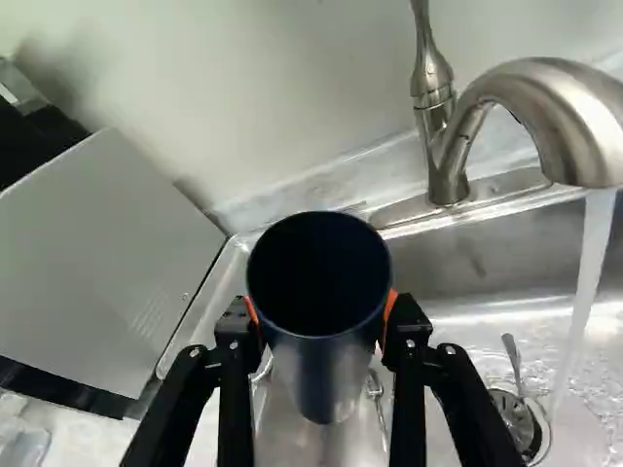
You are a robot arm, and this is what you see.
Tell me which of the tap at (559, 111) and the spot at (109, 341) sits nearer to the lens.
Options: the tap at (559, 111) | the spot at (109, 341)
the tap at (559, 111)
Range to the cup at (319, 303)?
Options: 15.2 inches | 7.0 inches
7.0 inches
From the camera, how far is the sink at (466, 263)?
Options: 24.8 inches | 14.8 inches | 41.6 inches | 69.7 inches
14.8 inches
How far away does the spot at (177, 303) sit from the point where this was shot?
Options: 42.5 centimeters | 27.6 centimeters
42.5 centimeters
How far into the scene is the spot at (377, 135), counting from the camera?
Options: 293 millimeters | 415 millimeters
415 millimeters
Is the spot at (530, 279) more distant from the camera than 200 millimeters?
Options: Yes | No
Yes
